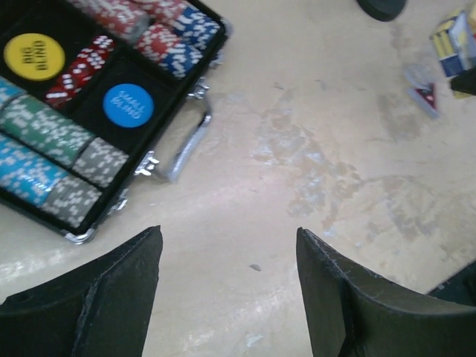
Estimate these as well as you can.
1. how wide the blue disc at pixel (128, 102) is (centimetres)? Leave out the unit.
5.1
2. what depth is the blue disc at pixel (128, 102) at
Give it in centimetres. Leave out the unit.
34.4
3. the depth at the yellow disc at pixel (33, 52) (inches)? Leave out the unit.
12.6
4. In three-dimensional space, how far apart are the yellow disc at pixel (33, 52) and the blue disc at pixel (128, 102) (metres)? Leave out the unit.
0.102
